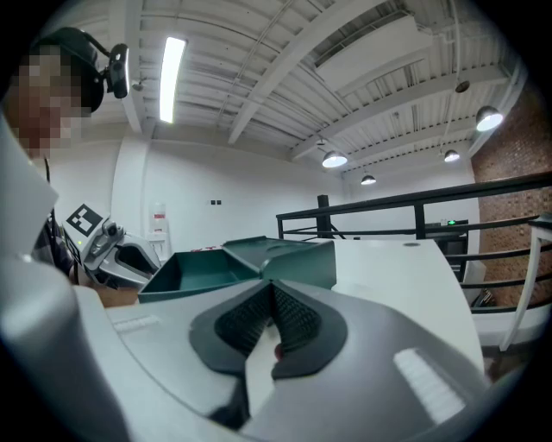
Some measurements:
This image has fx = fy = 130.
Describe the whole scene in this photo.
A grey gripper with dark ridged jaws fills the foreground, in front of a white table with a dark green open container on it. Another gripper-like device with a black-and-white square marker is on the left, near a person wearing dark headgear whose face is blurred. The room has white walls, a white beamed ceiling with lamps, a black railing and a brick wall on the right.
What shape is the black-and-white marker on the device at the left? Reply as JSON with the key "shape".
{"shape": "square"}
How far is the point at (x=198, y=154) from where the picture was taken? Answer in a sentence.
From the lens, the point at (x=198, y=154) is about 2.0 m away.
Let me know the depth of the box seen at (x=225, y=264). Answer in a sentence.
Seen from the camera, the box seen at (x=225, y=264) lies at a depth of 0.4 m.
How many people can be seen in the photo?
One person
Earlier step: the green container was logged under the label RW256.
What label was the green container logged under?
RW256
